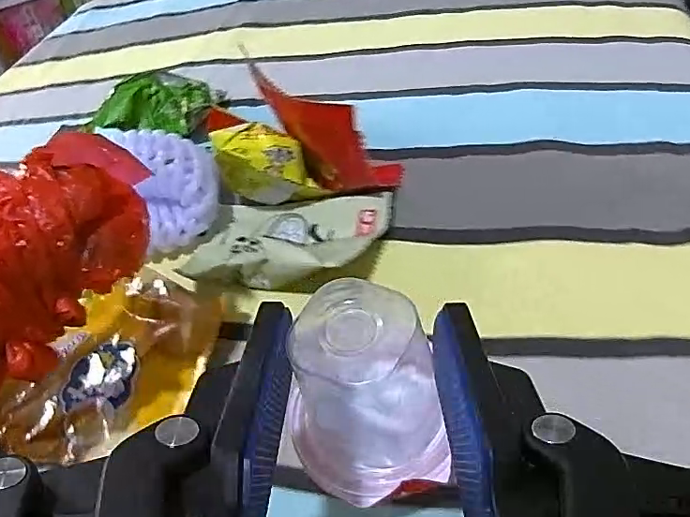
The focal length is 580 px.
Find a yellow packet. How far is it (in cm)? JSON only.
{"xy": [260, 159], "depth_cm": 23.5}
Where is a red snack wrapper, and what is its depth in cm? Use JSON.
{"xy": [36, 235], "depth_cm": 13.1}
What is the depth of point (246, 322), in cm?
20.4
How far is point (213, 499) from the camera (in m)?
0.066
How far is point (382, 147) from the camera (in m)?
0.271
